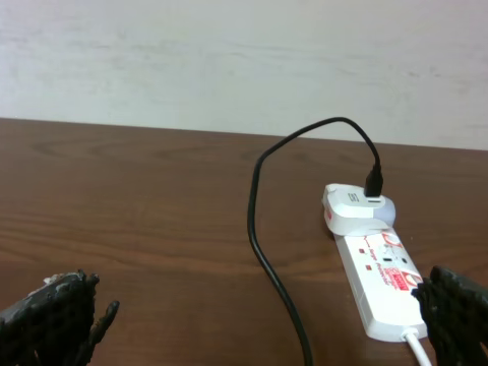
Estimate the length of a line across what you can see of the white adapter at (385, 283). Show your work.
Physical span ≈ 15.7 cm
Edges: (350, 185), (407, 341)
Span in the image = √((407 - 350)² + (341 - 185)²) = 166 px
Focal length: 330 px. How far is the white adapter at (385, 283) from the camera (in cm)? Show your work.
Distance from the camera = focal length · physical span / span in the image = 330 · 15.7 / 166 = 31.2 cm
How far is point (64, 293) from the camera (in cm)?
8.1
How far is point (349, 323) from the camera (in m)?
0.282
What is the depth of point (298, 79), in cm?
57.2
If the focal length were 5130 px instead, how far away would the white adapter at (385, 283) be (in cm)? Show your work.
Distance from the camera = focal length · physical span / span in the image = 5130 · 15.7 / 166 = 485.2 cm
